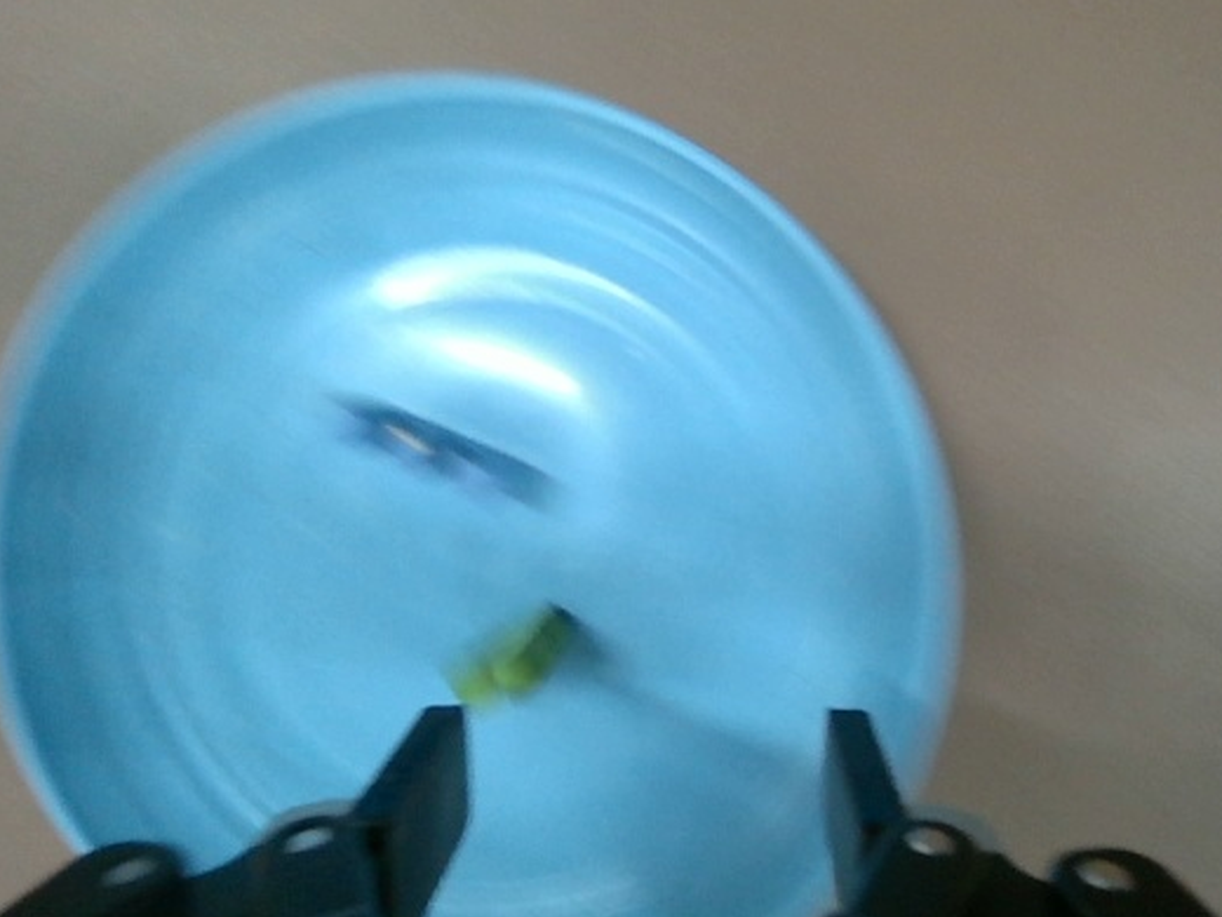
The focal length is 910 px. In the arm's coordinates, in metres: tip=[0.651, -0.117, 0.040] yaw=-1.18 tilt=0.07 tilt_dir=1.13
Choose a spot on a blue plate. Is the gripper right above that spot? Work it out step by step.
Blue plate: at (428, 358)
Going straight down, the gripper lands at: (662, 714)
Offset right in the image ≈ -0.049 m
Offset up in the image ≈ 0.080 m
Image right, in the arm's axes = (cos(yaw), sin(yaw)) = (cos(-1.18), sin(-1.18)) = (0.381, -0.925)
Image up, in the arm's axes = (-sin(yaw), cos(yaw)) = (0.925, 0.381)
Move = offset right * image right + offset up * image up = -0.049 * (0.381, -0.925) + 0.080 * (0.925, 0.381) = (0.055, 0.076) m
Target = tip + move = (0.651, -0.117) + (0.055, 0.076) = (0.706, -0.041) m
Distance to move = sqrt(0.055^2 + 0.076^2) = 0.094 m
Lined up (within 0.02 m)? 0.094 >= 0.02, so no
